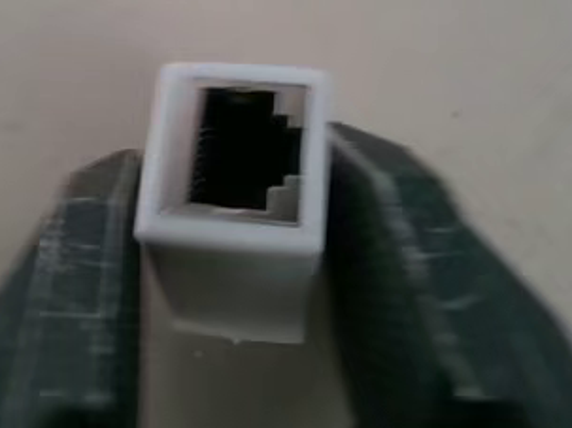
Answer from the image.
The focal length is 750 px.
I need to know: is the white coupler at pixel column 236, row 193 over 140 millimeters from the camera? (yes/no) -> no
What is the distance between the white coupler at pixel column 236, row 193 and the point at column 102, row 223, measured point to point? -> 23 millimeters
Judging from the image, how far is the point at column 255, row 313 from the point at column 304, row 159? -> 22 millimeters
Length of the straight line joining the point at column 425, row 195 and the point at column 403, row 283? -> 11 millimeters
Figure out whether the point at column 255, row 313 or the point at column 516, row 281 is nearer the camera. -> the point at column 516, row 281
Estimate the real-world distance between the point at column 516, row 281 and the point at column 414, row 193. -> 13 millimeters
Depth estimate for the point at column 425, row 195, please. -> 78 millimeters
